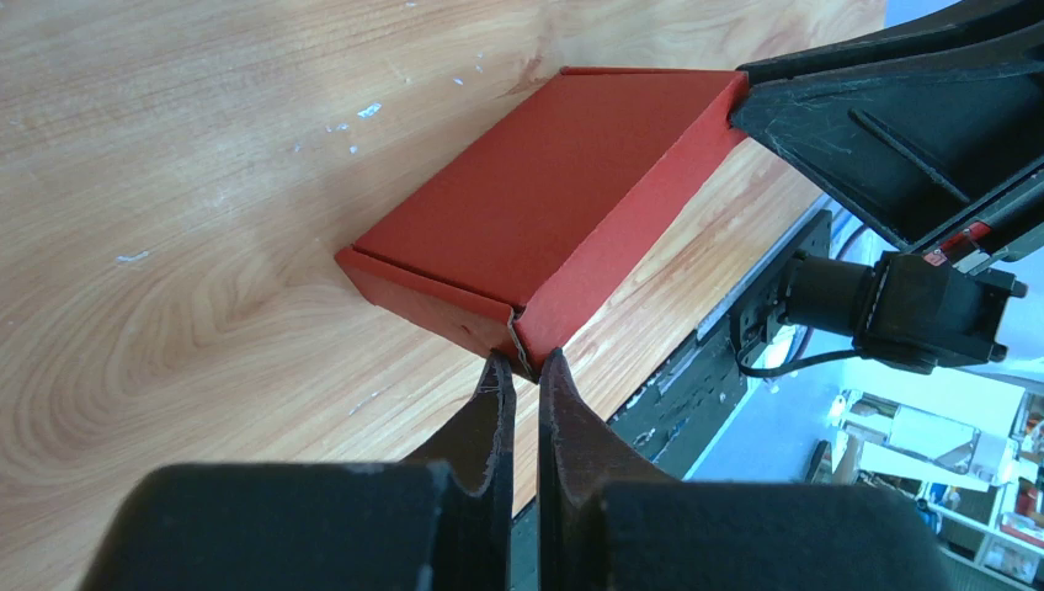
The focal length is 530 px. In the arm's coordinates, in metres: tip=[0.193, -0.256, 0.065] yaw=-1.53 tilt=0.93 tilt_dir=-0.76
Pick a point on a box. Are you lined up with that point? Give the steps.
Box: at (501, 253)
Spot straight below the gripper: (397, 307)
Gap right in the image ≈ -0.004 m
Gap up in the image ≈ 0.031 m
Image right, in the arm's axes = (cos(yaw), sin(yaw)) = (cos(-1.53), sin(-1.53)) = (0.041, -0.999)
Image up, in the arm's axes = (-sin(yaw), cos(yaw)) = (0.999, 0.041)
Move = gap right · image right + gap up · image up = -0.004 · (0.041, -0.999) + 0.031 · (0.999, 0.041) = (0.031, 0.005) m
Goal = tip + move = (0.193, -0.256) + (0.031, 0.005) = (0.224, -0.251) m
Distance to move = √(0.031² + 0.005²) = 0.031 m
Lined up (within 0.02 m)? 0.031 ≥ 0.02, so no
